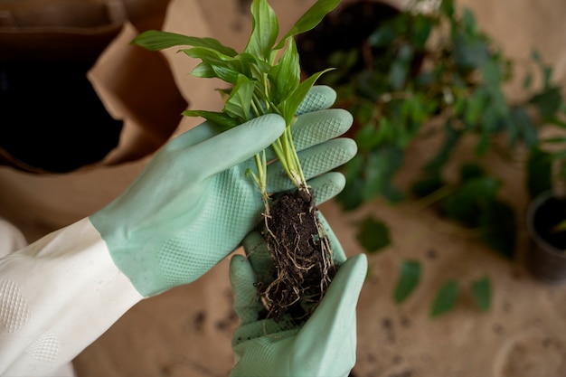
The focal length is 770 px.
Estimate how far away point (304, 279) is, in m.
0.551
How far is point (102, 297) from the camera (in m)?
0.534
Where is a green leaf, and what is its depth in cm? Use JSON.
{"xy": [178, 41], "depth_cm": 49.6}
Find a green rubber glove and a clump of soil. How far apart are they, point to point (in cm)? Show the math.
Green rubber glove: pixel (214, 193), depth ≈ 55.5 cm
Clump of soil: pixel (297, 256), depth ≈ 54.2 cm
Offset across the image ≈ 7.4 cm
Depth offset = 55.5 - 54.2 = 1.3 cm
Total distance = √(offset across the image² + depth offset²) = √(7.4² + 1.3²) = 7.5 cm
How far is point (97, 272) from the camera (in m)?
0.521
